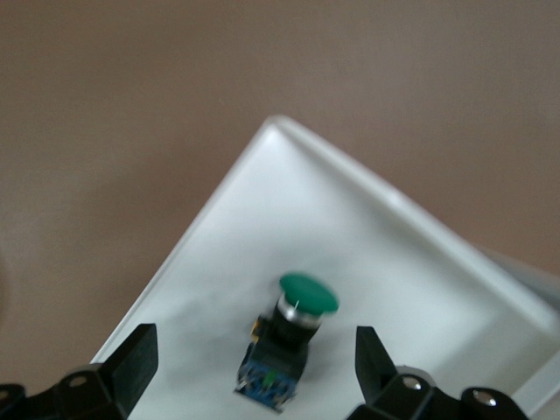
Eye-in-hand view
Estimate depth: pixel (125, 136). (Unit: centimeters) 29.6 cm
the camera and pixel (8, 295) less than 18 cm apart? no
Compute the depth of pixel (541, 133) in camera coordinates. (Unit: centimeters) 27.7 cm
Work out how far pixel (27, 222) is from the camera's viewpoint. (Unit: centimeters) 31.4 cm
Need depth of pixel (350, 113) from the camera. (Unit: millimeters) 285 mm
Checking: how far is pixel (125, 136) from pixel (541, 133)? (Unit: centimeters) 35.2 cm
